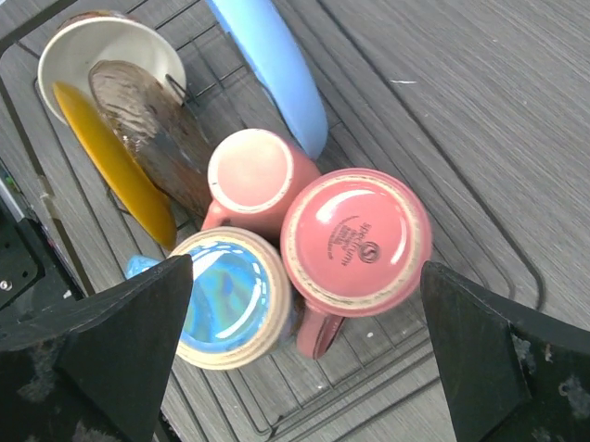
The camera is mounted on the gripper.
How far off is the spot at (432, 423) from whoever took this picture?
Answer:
12.6 inches.
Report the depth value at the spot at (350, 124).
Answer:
15.2 inches.
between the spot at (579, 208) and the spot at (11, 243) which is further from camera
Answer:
The spot at (11, 243).
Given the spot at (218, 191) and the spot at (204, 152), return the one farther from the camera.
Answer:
The spot at (204, 152).
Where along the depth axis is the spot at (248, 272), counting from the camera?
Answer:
9.4 inches.
